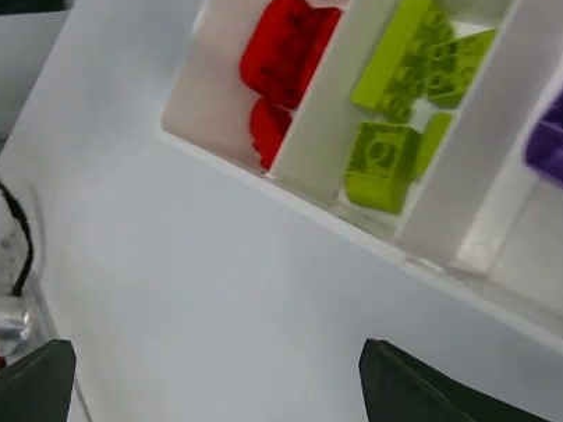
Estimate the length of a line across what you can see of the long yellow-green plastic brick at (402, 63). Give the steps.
Real span ≈ 6.5 cm
Edges: (378, 110), (437, 0)
Apparent span = sqrt((437 - 378)^2 + (110 - 0)^2) = 125 px
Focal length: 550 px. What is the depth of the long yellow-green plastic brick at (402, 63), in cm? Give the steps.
Distance from the camera = focal length * real span / apparent span = 550 * 6.5 / 125 = 28.6 cm
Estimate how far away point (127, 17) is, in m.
0.571
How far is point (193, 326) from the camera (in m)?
0.430
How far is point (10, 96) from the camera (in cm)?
80.5
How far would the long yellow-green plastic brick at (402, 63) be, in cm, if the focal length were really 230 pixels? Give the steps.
Distance from the camera = focal length * real span / apparent span = 230 * 6.5 / 125 = 12.0 cm
